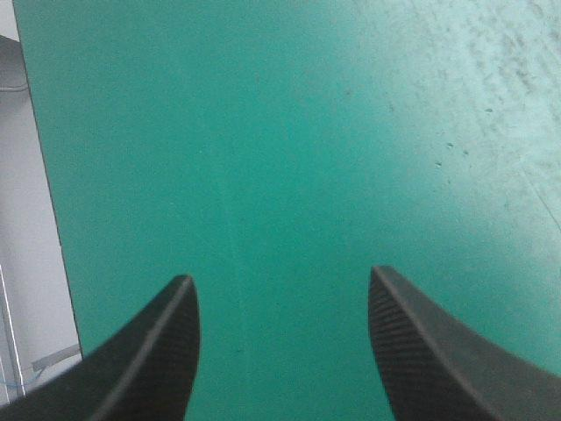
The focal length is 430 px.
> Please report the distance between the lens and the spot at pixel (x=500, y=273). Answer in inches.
Approx. 9.8 in.
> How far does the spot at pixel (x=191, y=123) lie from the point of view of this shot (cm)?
Approx. 35.8 cm.
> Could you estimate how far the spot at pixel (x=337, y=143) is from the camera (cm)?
Approx. 30.1 cm.
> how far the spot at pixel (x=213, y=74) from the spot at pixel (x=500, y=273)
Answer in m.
Approx. 0.249 m.
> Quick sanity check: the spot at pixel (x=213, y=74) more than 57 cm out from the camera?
No.
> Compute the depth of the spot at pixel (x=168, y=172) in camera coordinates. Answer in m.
Approx. 0.365 m.
